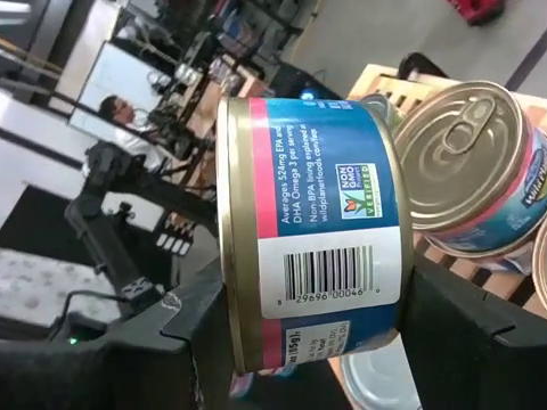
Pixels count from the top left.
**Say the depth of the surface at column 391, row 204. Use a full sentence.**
The estimated depth of the surface at column 391, row 204 from the camera is 89 mm.

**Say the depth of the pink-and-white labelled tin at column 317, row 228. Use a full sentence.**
The estimated depth of the pink-and-white labelled tin at column 317, row 228 from the camera is 84 mm.

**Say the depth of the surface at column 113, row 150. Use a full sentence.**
The estimated depth of the surface at column 113, row 150 from the camera is 604 mm.

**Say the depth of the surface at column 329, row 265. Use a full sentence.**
The estimated depth of the surface at column 329, row 265 from the camera is 85 mm.

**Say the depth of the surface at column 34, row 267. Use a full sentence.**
The estimated depth of the surface at column 34, row 267 from the camera is 3039 mm.

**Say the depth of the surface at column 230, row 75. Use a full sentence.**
The estimated depth of the surface at column 230, row 75 from the camera is 1972 mm.

